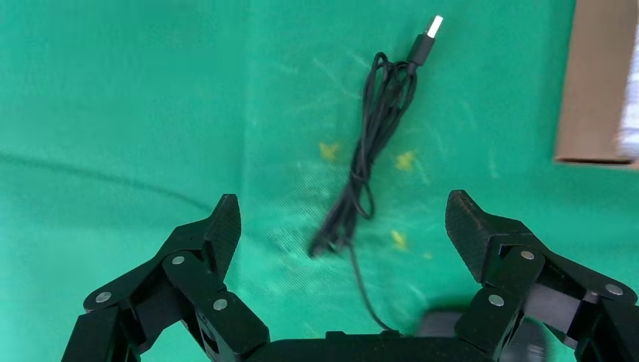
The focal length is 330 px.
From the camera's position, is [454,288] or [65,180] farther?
[454,288]

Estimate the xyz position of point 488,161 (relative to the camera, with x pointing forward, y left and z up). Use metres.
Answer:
(0.254, -0.129, 0.018)

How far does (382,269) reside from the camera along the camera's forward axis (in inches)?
9.82

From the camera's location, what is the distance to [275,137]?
226 mm

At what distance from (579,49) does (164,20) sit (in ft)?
0.979

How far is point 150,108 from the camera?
0.211 metres

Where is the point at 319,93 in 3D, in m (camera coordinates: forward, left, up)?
(0.227, 0.002, 0.063)

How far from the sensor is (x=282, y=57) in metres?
0.221

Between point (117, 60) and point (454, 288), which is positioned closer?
point (117, 60)

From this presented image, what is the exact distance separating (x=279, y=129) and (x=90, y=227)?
13.9 cm

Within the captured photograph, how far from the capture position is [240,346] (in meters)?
0.070

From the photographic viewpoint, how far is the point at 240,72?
0.715 ft

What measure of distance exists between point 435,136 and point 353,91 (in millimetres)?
70

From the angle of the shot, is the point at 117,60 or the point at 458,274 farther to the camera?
the point at 458,274

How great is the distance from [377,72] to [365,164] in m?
0.066

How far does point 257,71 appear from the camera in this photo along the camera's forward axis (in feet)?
0.720

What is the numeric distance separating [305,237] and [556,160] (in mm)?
210

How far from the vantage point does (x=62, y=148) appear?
206 mm

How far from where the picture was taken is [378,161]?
24.0 centimetres

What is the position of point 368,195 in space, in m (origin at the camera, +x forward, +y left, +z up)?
(0.240, -0.034, -0.008)
